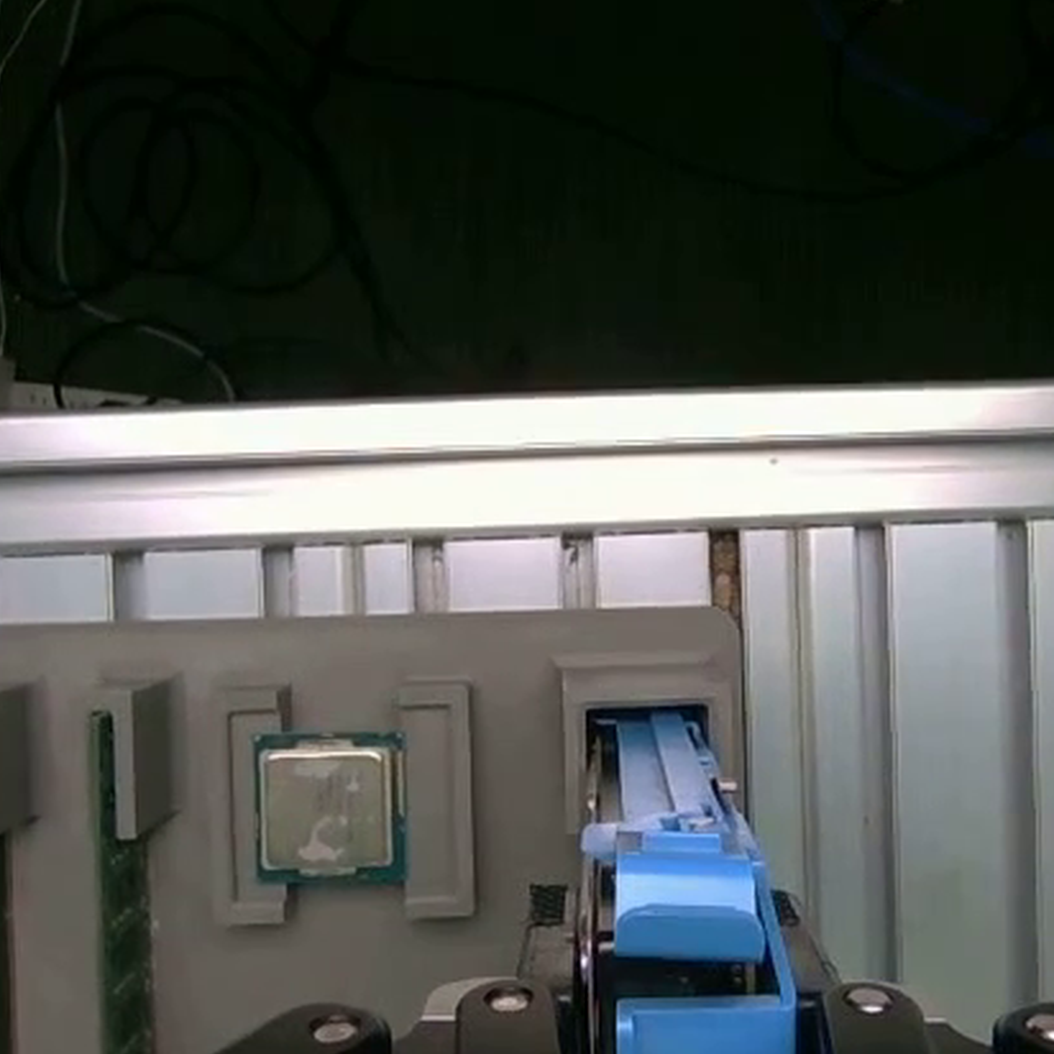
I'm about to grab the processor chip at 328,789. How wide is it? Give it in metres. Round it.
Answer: around 0.03 metres
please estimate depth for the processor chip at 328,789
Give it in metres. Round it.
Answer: around 0.25 metres
